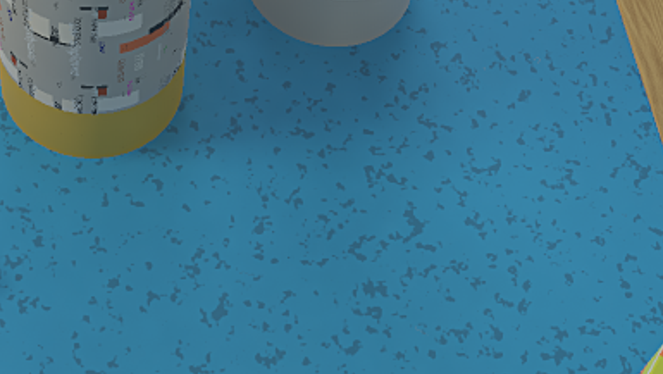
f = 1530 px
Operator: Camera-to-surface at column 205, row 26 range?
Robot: 30.2 inches
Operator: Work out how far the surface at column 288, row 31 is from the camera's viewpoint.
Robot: 30.3 inches
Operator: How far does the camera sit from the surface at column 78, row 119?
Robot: 27.3 inches
